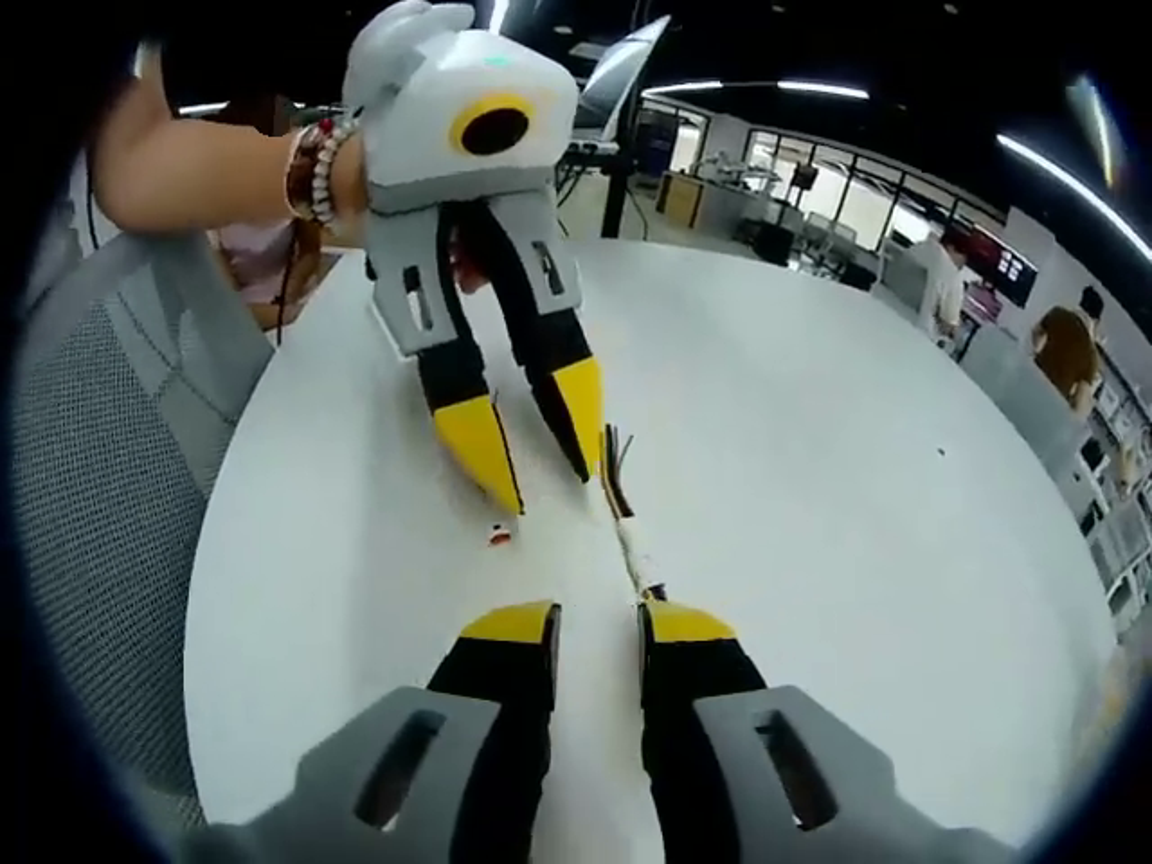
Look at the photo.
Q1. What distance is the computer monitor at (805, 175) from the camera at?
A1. 325.8 centimeters.

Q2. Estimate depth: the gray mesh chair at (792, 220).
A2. 414.1 centimeters.

